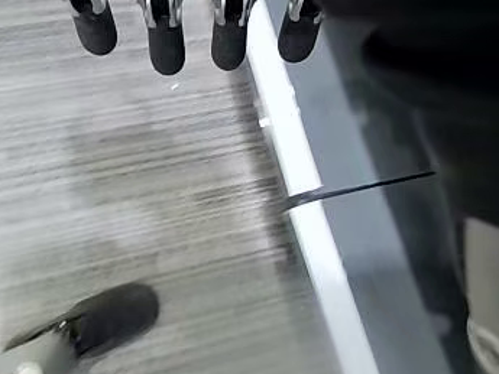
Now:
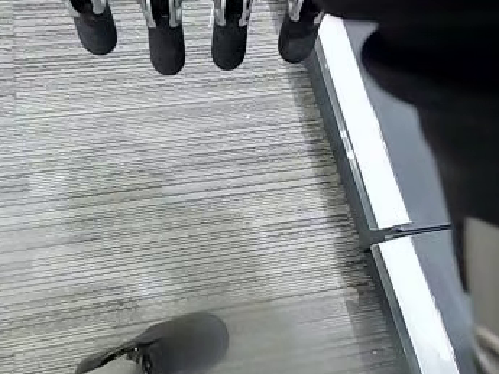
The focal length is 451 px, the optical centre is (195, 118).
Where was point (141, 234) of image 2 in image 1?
[68, 212]
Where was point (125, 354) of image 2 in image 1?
[53, 329]
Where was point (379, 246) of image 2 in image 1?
[292, 211]
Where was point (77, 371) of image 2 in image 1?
[5, 349]
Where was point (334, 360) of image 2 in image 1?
[262, 317]
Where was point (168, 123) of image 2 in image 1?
[92, 96]
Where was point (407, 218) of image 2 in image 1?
[319, 183]
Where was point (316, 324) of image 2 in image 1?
[244, 285]
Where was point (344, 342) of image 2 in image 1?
[273, 301]
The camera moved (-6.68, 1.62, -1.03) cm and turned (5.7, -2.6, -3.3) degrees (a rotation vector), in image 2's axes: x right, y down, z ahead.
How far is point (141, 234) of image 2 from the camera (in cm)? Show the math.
Match in image 1: (68, 212)
Lens distortion: small
Without the rotation = (68, 212) rotated by (-5.7, 2.6, 3.3) degrees = (80, 251)
Parallax in x = 80 - 141 = -61 px
Pixels from centre = 80 - 195 = -115 px
Depth = (focal length × move right - pixels from centre × move ahead) / parallax = (451 × (-6.68) - (-115) × (-1.03)) / (-61) = (-3012.68 - 118.45) / (-61) = -3131.13 / (-61) = 51.3 cm
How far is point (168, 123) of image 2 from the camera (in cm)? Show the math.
Match in image 1: (92, 96)
Lens distortion: small
Without the rotation = (92, 96) rotated by (-5.7, 2.6, 3.3) degrees = (114, 136)
Parallax in x = 114 - 168 = -54 px
Pixels from centre = 114 - 195 = -81 px
Depth = (focal length × move right - pixels from centre × move ahead) / parallax = (451 × (-6.68) - (-81) × (-1.03)) / (-54) = (-3012.68 - 83.43) / (-54) = -3096.11 / (-54) = 57.3 cm
